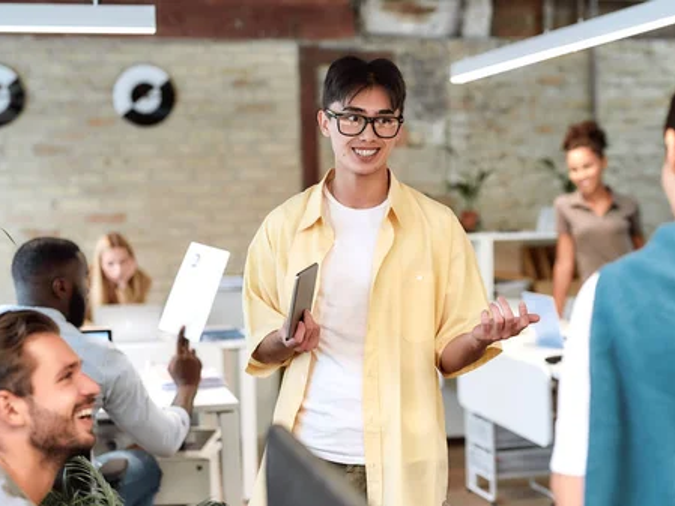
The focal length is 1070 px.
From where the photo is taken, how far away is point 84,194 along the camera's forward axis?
23.5ft

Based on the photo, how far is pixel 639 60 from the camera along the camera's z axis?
25.4 ft

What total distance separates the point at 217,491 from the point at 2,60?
440 centimetres

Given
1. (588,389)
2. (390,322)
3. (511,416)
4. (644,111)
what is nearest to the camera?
(588,389)

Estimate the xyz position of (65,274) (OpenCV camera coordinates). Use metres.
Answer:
(-0.73, 0.06, 2.90)

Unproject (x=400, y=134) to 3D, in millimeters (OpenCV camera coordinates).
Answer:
(130, -245, 2212)

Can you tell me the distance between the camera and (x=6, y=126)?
7.06m

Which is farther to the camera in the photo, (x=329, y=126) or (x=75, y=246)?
(x=75, y=246)

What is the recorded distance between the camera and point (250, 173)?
7387 mm

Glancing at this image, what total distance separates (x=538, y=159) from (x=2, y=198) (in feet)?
12.2

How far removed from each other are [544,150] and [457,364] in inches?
231

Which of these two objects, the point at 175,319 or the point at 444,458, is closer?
the point at 444,458

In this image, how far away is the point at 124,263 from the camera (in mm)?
5118

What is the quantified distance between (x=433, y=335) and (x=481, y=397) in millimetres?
2816

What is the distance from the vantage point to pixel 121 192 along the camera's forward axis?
722cm

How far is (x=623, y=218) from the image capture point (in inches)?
185

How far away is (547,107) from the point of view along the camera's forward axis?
7.78 meters

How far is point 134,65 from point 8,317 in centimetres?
555

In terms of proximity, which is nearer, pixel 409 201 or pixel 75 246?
pixel 409 201

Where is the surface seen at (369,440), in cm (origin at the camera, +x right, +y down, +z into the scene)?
(6, 36, 207)

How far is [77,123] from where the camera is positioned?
7.14m

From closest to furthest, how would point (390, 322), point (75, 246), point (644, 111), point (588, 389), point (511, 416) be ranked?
1. point (588, 389)
2. point (390, 322)
3. point (75, 246)
4. point (511, 416)
5. point (644, 111)

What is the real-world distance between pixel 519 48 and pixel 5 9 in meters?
2.17
